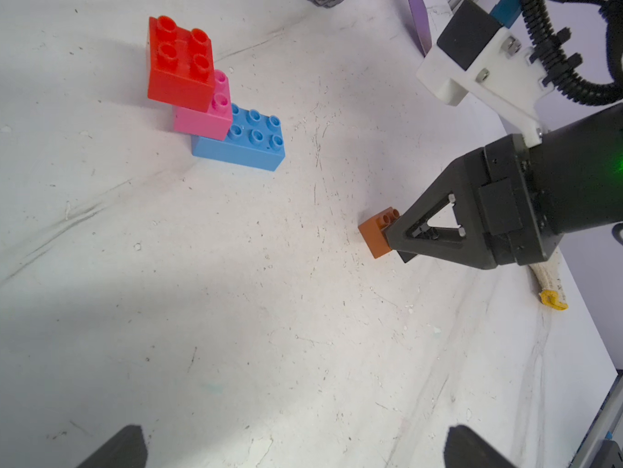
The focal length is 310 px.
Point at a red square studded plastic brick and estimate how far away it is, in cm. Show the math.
Location: (177, 48)
Opposite edges: (147, 63), (213, 63)
Size in pixels = 213 - 147 = 66 px
True size ≈ 3.2 cm
Depth = focal length · true size / size in pixels = 310 · 3.2 / 66 = 15.0 cm
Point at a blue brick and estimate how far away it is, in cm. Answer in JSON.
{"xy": [253, 146], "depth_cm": 21.6}
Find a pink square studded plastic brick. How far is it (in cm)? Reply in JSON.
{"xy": [208, 124], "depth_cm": 18.5}
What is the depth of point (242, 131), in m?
0.21
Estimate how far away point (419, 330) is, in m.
0.28
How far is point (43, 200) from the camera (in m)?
0.16
